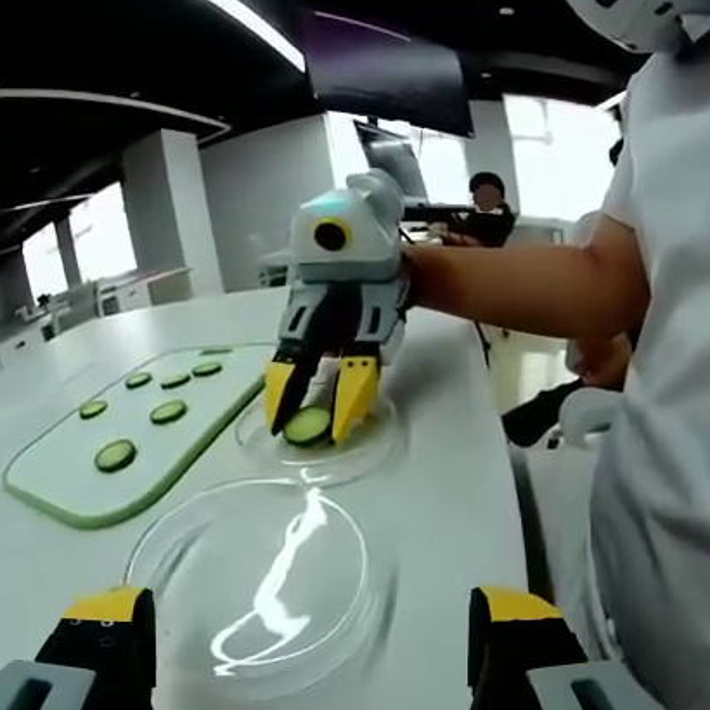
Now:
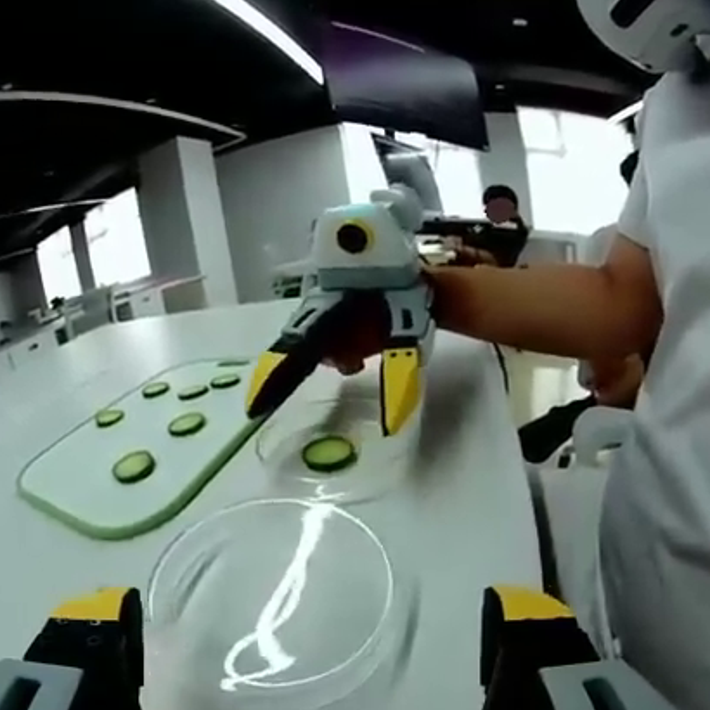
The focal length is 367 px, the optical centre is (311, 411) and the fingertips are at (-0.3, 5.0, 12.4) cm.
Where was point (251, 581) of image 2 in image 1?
[233, 562]
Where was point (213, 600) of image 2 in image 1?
[194, 583]
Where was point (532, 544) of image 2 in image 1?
[516, 528]
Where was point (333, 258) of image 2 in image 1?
[312, 254]
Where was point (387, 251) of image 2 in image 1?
[365, 247]
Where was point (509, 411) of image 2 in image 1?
[492, 392]
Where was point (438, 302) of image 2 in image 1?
[417, 288]
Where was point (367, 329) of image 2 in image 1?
[348, 317]
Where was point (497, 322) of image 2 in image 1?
[483, 302]
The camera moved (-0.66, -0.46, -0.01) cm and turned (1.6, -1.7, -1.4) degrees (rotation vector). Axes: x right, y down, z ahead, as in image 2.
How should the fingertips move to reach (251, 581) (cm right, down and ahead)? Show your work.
Same point in image 1: (233, 562)
Lens distortion: too large to triangulate
Depth ≈ 15.3 cm
Right of the camera ≈ -2.7 cm
Down from the camera ≈ 7.7 cm
Offset = (right, down, depth) − fingertips = (-2.7, 7.7, 15.3) − (-0.3, 5.0, 12.4) = (-2.4, 2.7, 2.9) cm
Would closing now pinch that exact spot? no
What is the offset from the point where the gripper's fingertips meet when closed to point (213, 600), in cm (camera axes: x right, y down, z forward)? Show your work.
Same point in image 1: (194, 583)
Lens distortion: too large to triangulate
Depth ≈ 14.4 cm
Right of the camera ≈ -4.3 cm
Down from the camera ≈ 8.4 cm
Offset = (right, down, depth) − fingertips = (-4.3, 8.4, 14.4) − (-0.3, 5.0, 12.4) = (-4.0, 3.4, 2.0) cm
Would closing now pinch that exact spot? no
